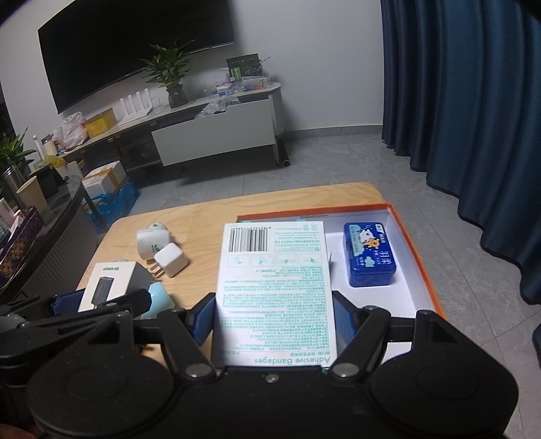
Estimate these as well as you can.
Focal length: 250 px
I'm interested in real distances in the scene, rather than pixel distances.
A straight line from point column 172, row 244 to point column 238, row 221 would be 113 millimeters long.
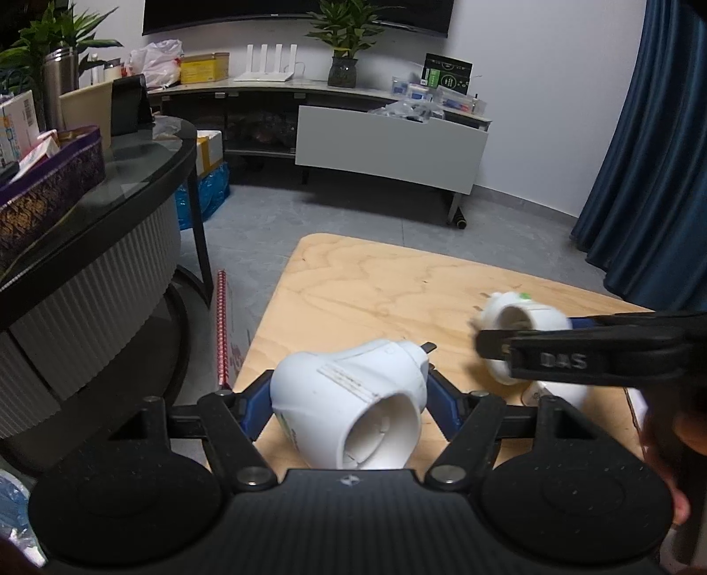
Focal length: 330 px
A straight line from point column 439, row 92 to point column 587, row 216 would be 916 millimeters long.
